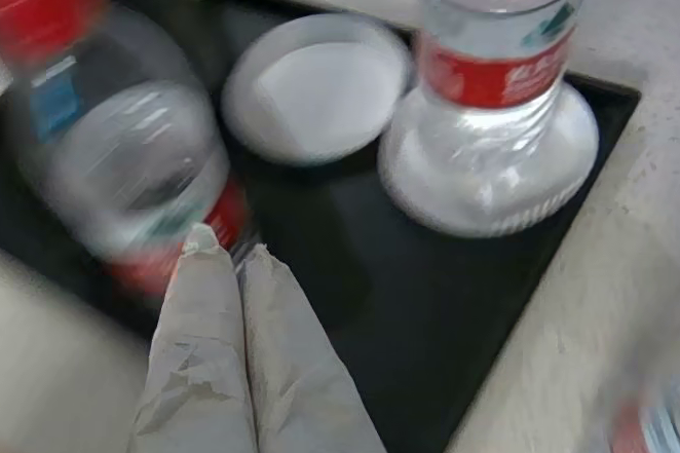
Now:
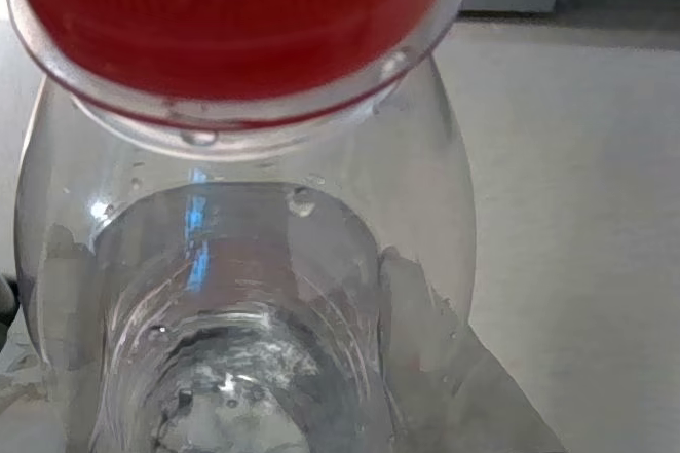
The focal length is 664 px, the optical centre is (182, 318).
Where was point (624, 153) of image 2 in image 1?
out of view
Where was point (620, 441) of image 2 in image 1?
out of view
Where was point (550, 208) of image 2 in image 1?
out of view
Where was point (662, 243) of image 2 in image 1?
out of view
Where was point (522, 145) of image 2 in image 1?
out of view
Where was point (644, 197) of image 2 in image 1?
out of view
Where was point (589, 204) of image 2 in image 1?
out of view
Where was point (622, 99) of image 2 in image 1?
out of view
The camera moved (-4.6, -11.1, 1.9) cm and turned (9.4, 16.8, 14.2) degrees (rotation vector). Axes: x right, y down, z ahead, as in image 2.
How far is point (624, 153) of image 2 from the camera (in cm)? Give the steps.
Same point in image 1: out of view, so can't triangulate
Estimated depth ≈ 42.9 cm
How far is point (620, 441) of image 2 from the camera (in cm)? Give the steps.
Same point in image 1: out of view, so can't triangulate
Estimated depth ≈ 35.2 cm
